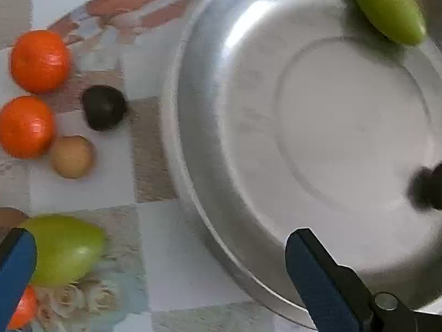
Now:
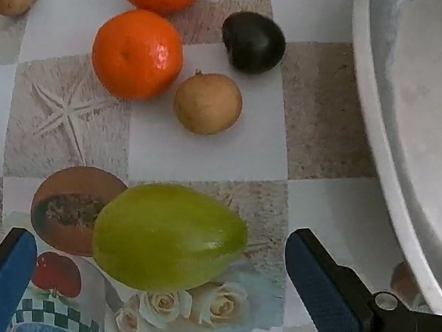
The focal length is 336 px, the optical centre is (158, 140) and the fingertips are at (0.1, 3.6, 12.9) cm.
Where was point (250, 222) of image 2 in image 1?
[113, 236]
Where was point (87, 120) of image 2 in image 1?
[2, 174]
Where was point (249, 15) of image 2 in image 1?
[97, 87]
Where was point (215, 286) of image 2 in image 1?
[96, 283]
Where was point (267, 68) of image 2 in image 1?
[114, 124]
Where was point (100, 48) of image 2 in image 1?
out of view
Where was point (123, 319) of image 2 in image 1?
[41, 312]
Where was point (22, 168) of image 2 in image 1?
out of view
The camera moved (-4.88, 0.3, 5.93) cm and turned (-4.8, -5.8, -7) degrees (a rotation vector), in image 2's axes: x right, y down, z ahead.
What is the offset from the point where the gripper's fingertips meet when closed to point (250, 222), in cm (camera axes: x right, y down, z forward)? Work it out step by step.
Match in image 1: (113, 236)
Lens distortion: small
With the camera's turn undone = (113, 236) rotated by (4.8, 5.8, 7) degrees = (138, 202)
Shift in x = 138 − 250 = -112 px
Pixels from centre = 138 − 158 = -20 px
Depth = (focal length × move right − pixels from centre × move ahead) / shift = (336 × (-4.88) − (-20) × 5.93) / (-112) = (-1639.68 − (-118.6)) / (-112) = -1521.08 / (-112) = 13.6 cm
Right of the camera ≈ 3.9 cm
Down from the camera ≈ 3.5 cm
Offset = (right, down, depth) − fingertips = (3.9, 3.5, 13.6) − (0.1, 3.6, 12.9) = (3.8, -0.1, 0.7) cm
Would closing now pinch that exact spot? maybe
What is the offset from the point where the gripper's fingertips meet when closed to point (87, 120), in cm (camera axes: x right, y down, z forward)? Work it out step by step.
Match in image 1: (2, 174)
Lens distortion: too large to triangulate
Estimated depth ≈ 15.3 cm
Right of the camera = (x − centre x) × depth / focal length = (87 − 158) × 15.3 / 336 = -3.2 cm
Down from the camera = (y − centre y) × depth / focal length = (120 − 140) × 15.3 / 336 = -0.9 cm
Offset = (right, down, depth) − fingertips = (-3.2, -0.9, 15.3) − (0.1, 3.6, 12.9) = (-3.3, -4.5, 2.4) cm
Would closing now pinch that exact spot? no
